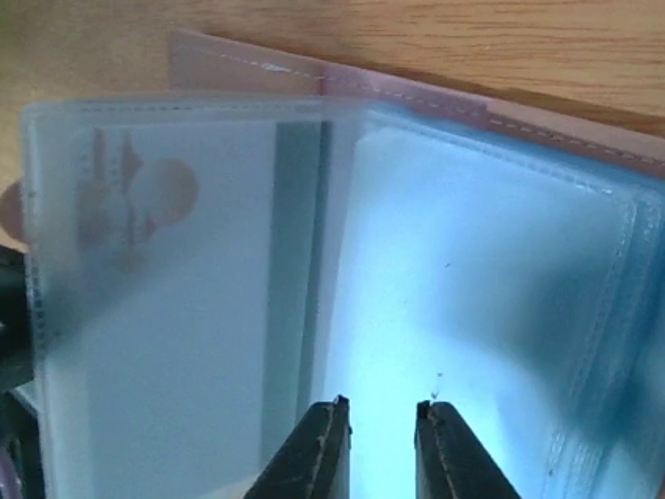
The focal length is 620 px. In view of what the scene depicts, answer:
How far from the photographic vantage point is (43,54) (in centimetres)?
24.1

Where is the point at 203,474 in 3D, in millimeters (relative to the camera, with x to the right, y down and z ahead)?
(-27, 48, 136)

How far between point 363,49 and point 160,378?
78mm

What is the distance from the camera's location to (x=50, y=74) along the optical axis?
240 mm

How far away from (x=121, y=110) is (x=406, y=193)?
53 mm

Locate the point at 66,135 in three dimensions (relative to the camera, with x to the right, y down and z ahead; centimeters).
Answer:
(-4.2, -1.8, 10.0)

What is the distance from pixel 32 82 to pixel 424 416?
0.233 meters

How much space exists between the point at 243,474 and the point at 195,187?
0.068 meters

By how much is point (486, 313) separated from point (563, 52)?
0.153ft

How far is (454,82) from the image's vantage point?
0.114 meters

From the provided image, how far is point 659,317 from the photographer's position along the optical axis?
0.091m

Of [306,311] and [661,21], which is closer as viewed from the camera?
[661,21]

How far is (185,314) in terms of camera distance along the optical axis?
0.120 m

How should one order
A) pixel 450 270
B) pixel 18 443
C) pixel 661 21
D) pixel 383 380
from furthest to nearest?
pixel 18 443 → pixel 383 380 → pixel 450 270 → pixel 661 21

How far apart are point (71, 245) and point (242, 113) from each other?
1.44 inches

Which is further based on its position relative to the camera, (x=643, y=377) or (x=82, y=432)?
(x=82, y=432)

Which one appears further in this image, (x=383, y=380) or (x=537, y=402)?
(x=383, y=380)

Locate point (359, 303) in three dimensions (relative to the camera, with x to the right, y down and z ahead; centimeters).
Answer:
(0.6, 1.2, 13.4)

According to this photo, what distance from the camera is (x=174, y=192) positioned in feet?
0.357

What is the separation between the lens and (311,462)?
0.241ft

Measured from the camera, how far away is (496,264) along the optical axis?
0.347 ft

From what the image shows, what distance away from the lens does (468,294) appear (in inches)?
4.39

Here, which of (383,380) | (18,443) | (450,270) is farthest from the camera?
(18,443)
